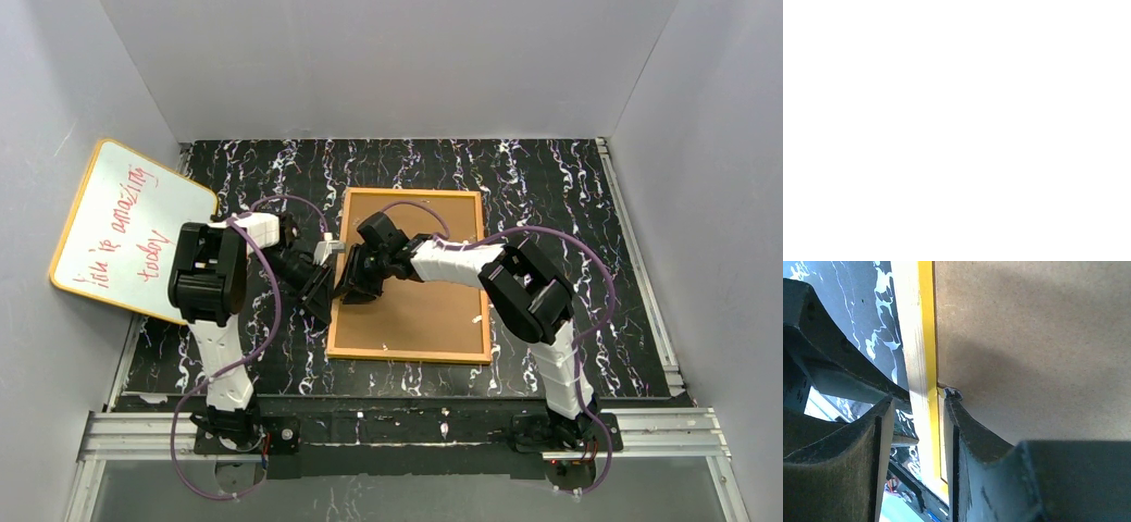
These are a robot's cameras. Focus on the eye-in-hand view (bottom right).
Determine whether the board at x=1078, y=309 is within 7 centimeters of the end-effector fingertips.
no
